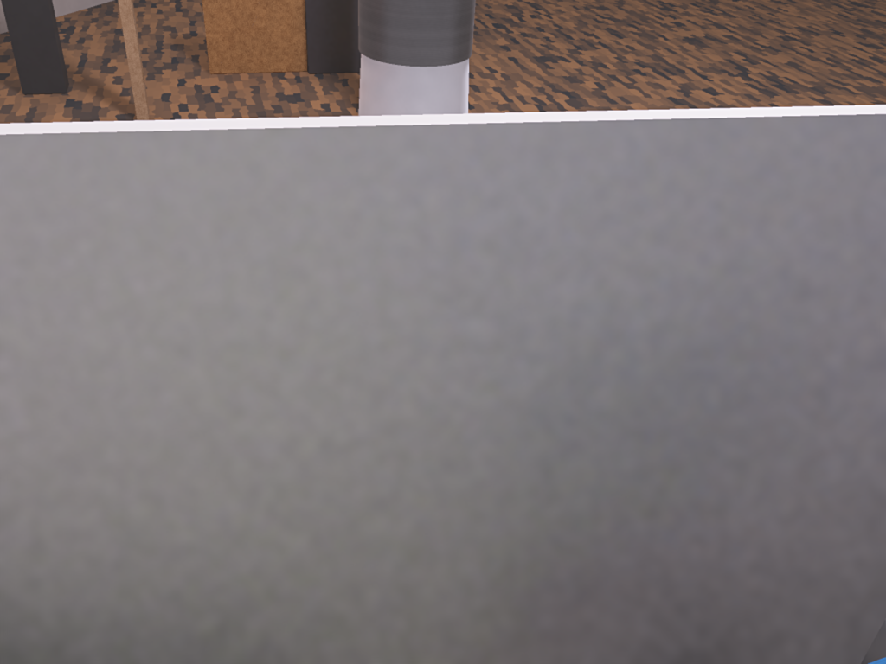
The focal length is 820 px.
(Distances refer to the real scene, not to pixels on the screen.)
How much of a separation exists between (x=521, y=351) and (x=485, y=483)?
0.042 metres

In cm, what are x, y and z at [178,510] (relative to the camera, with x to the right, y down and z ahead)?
(-6.3, 4.2, 19.6)

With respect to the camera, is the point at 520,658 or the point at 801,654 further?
the point at 801,654

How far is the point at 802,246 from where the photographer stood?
0.624 feet

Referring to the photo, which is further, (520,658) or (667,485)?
(520,658)

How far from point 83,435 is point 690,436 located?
0.488 feet

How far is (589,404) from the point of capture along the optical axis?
0.670 feet

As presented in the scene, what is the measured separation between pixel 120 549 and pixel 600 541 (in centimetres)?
12.8

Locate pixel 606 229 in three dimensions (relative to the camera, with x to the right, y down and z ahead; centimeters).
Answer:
(3.5, -2.2, 17.6)

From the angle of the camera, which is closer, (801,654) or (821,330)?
(821,330)

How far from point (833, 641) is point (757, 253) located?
17.9cm

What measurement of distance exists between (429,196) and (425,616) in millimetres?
132

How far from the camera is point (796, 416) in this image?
8.76 inches

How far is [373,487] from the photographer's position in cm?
20.5

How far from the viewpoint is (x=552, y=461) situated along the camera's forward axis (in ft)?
0.698

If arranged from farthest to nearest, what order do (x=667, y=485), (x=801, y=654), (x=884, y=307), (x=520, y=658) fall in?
1. (x=801, y=654)
2. (x=520, y=658)
3. (x=667, y=485)
4. (x=884, y=307)

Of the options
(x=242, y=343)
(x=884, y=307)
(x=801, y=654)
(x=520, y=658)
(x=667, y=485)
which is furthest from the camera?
(x=801, y=654)

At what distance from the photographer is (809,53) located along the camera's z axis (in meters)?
3.486

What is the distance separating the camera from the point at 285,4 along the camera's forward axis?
277.0cm

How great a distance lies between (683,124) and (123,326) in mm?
120

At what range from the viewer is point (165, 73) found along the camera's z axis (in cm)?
282.2

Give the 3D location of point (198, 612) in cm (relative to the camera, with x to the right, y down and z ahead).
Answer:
(-6.4, 7.4, 21.7)

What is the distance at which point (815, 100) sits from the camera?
9.634 ft
